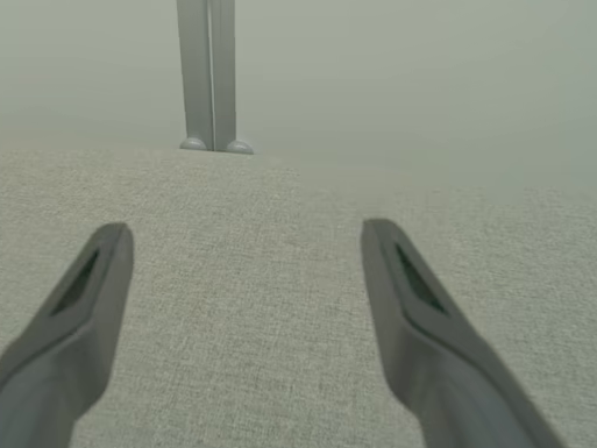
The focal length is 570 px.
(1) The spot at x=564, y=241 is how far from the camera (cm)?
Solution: 36
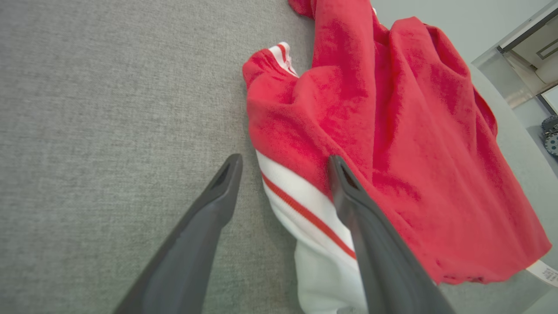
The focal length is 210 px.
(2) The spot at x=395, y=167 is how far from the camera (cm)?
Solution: 15
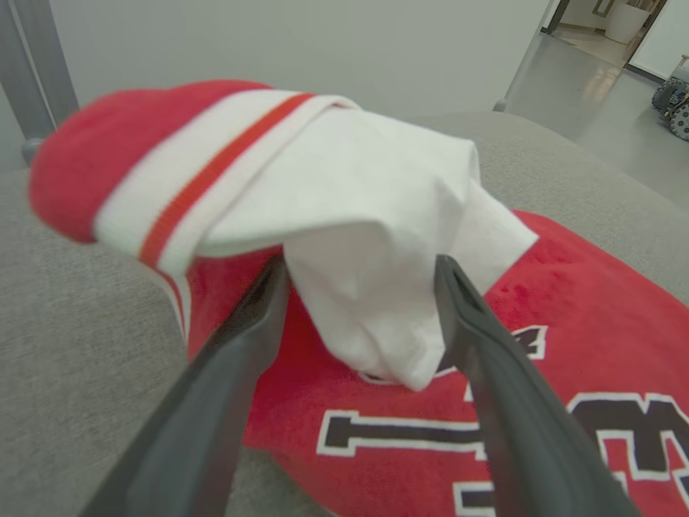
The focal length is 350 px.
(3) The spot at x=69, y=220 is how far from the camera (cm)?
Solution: 7
